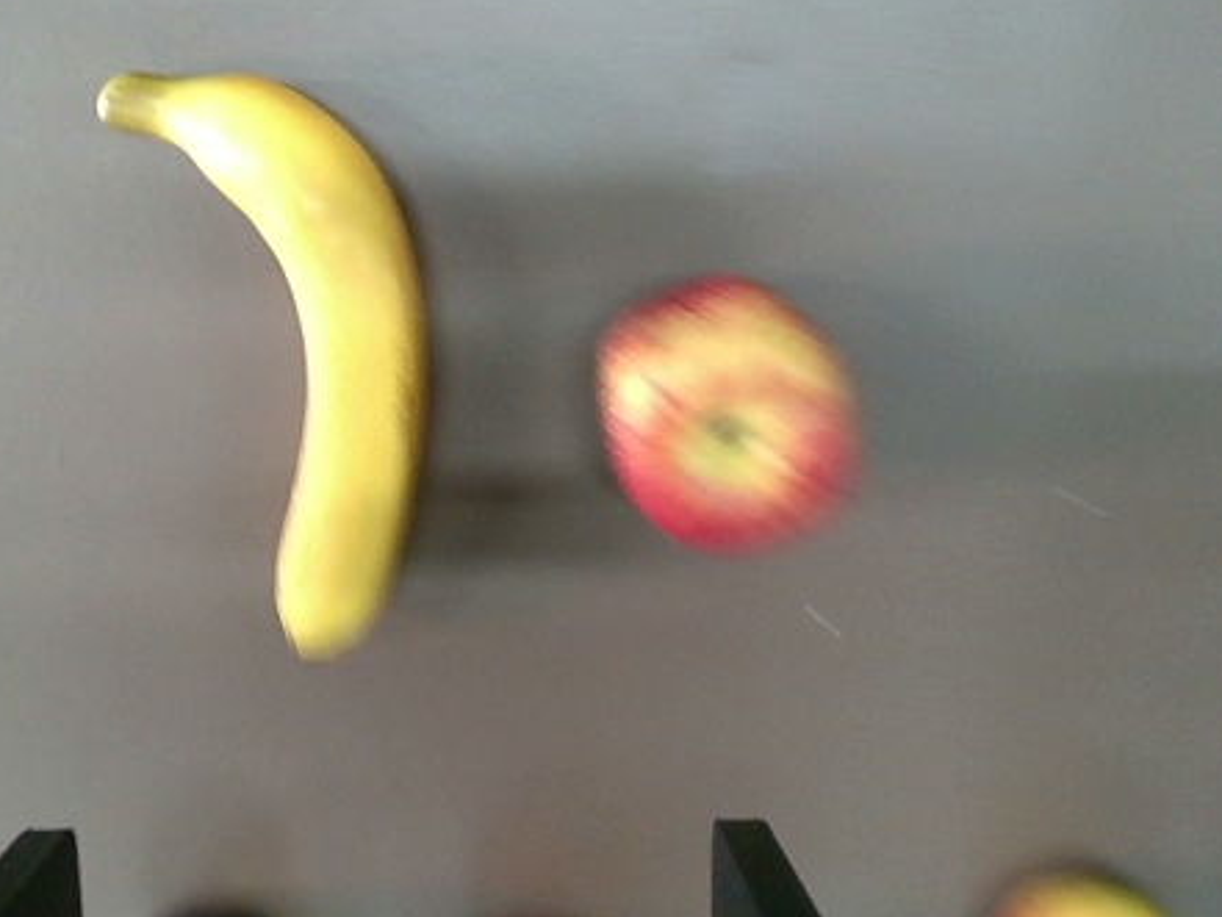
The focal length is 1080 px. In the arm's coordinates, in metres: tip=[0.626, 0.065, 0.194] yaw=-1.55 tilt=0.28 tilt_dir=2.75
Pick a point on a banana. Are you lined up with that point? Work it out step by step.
Banana: at (275, 153)
Going straight down, the gripper lands at: (506, 428)
Error right in the image ≈ -0.061 m
Error up in the image ≈ 0.090 m
Image right, in the arm's axes = (cos(yaw), sin(yaw)) = (cos(-1.55), sin(-1.55)) = (0.021, -1.000)
Image up, in the arm's axes = (-sin(yaw), cos(yaw)) = (1.000, 0.021)
Move = error right × image right + error up × image up = -0.061 × (0.021, -1.000) + 0.090 × (1.000, 0.021) = (0.089, 0.063) m
New position = tip + move = (0.626, 0.065) + (0.089, 0.063) = (0.715, 0.128) m
Distance to move = √(0.089² + 0.063²) = 0.109 m
Lined up (within 0.02 m)? 0.109 ≥ 0.02, so no
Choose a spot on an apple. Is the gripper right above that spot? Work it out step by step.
Apple: at (724, 392)
Going straight down, the gripper lands at: (506, 428)
Error right in the image ≈ 0.063 m
Error up in the image ≈ 0.030 m
Image right, in the arm's axes = (cos(yaw), sin(yaw)) = (cos(-1.55), sin(-1.55)) = (0.021, -1.000)
Image up, in the arm's axes = (-sin(yaw), cos(yaw)) = (1.000, 0.021)
Move = error right × image right + error up × image up = 0.063 × (0.021, -1.000) + 0.030 × (1.000, 0.021) = (0.031, -0.062) m
New position = tip + move = (0.626, 0.065) + (0.031, -0.062) = (0.657, 0.003) m
Distance to move = √(0.031² + (-0.062)²) = 0.069 m
Lined up (within 0.02 m)? 0.069 ≥ 0.02, so no
